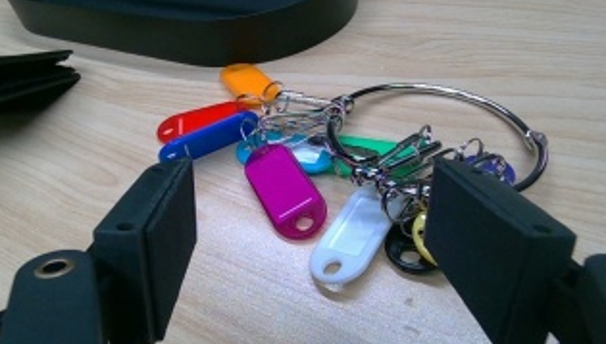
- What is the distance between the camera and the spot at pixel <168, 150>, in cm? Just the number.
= 17.9
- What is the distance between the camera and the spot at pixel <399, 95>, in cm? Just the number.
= 21.1
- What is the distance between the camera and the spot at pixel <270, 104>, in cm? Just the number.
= 20.2
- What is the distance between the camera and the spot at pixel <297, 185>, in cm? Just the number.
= 16.3
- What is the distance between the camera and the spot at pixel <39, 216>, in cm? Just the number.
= 17.4
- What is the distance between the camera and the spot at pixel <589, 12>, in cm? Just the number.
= 24.8
